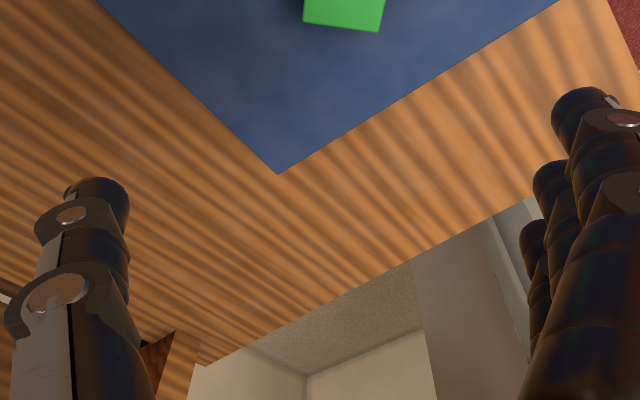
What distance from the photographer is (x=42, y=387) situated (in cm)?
6.9

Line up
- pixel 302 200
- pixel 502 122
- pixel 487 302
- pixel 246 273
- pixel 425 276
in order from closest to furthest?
1. pixel 502 122
2. pixel 302 200
3. pixel 246 273
4. pixel 487 302
5. pixel 425 276

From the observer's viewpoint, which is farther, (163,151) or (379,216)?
(379,216)

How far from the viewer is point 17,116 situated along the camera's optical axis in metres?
0.406

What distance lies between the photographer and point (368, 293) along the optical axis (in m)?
1.977

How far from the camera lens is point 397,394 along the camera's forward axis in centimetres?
205.2

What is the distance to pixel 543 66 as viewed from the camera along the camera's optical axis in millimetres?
364

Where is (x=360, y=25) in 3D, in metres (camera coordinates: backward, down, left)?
(-0.262, -0.112, -0.026)

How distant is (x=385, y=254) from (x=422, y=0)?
0.327 metres

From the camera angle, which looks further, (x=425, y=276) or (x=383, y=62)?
(x=425, y=276)

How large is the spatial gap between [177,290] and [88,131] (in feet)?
0.883

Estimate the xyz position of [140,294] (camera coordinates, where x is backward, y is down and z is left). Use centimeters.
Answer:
(-60.1, 13.9, 26.3)

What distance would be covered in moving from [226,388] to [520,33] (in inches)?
85.41

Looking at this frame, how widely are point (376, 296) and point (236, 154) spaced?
168.3 centimetres

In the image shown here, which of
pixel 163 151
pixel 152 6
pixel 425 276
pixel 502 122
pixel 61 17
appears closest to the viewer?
pixel 152 6

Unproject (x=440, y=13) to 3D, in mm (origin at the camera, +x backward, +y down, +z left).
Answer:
(-288, -131, -85)

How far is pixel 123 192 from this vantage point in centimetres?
13.6

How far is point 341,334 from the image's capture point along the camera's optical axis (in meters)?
2.227

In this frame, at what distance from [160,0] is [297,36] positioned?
9.8 centimetres

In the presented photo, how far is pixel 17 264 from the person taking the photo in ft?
1.834

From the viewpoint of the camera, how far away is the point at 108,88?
1.261ft

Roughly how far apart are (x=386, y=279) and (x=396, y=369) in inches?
22.64

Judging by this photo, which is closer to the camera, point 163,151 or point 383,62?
point 383,62
